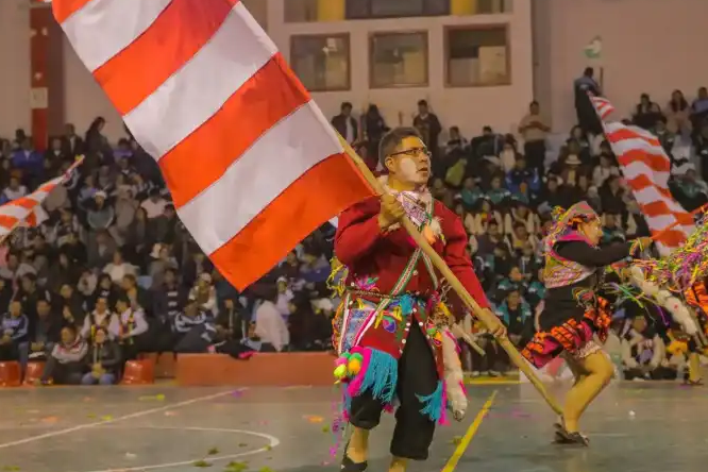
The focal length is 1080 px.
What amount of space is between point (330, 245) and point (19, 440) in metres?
10.1

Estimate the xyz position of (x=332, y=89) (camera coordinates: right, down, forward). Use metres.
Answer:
(-0.46, -3.09, 22.87)

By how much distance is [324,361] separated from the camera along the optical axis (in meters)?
15.7

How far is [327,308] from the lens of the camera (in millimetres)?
17053

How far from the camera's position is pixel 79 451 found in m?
7.98

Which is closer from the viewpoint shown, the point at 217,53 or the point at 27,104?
the point at 217,53

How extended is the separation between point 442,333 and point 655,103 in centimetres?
1698

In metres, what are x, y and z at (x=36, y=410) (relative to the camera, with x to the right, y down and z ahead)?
(-3.53, 1.95, 12.00)

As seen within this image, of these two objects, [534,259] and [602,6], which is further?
[602,6]

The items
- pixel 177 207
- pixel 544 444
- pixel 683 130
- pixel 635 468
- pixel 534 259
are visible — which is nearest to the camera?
pixel 177 207

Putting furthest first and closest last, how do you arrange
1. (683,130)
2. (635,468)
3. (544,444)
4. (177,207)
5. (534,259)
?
(683,130), (534,259), (544,444), (635,468), (177,207)

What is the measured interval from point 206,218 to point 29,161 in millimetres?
18222

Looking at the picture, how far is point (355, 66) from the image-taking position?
22.6m

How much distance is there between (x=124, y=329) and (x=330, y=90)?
788cm

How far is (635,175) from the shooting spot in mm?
10590

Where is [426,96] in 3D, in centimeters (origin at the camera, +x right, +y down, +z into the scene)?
(152, -291, 2247)

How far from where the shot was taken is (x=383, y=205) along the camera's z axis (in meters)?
4.95

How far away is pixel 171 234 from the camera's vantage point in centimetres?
1976

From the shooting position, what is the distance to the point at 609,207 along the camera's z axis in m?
18.5

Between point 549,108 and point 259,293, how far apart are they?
8523mm

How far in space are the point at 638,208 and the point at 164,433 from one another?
38.2 ft

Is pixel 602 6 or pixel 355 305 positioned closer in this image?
pixel 355 305

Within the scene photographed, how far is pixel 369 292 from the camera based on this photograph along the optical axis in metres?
5.54
